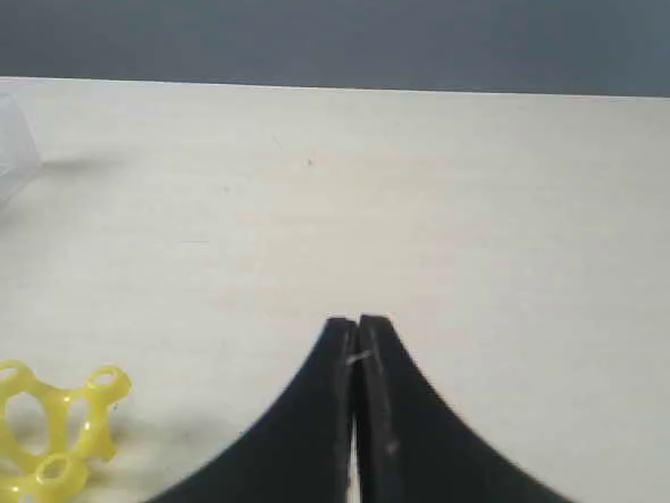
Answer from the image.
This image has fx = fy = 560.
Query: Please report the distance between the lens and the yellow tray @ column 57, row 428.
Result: 28.6 centimetres
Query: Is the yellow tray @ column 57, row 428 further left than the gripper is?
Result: yes
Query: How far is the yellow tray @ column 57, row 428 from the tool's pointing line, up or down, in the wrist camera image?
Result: down 13.3 centimetres
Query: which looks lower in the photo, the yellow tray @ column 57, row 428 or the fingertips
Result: the yellow tray @ column 57, row 428
